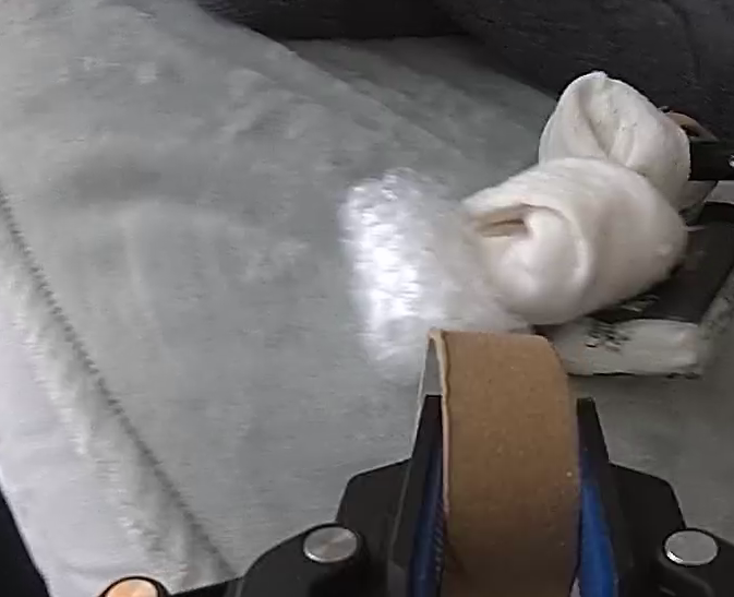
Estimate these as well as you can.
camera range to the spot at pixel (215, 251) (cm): 20.7
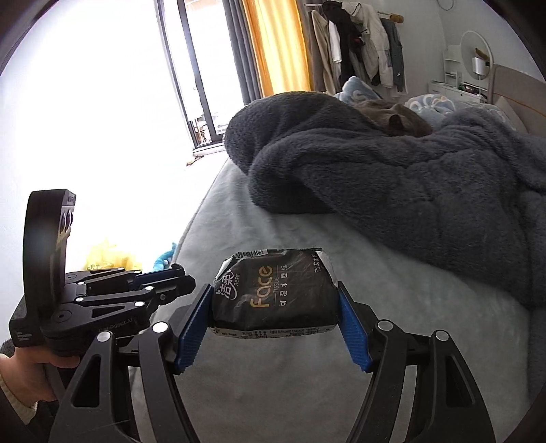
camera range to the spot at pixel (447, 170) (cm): 20.2
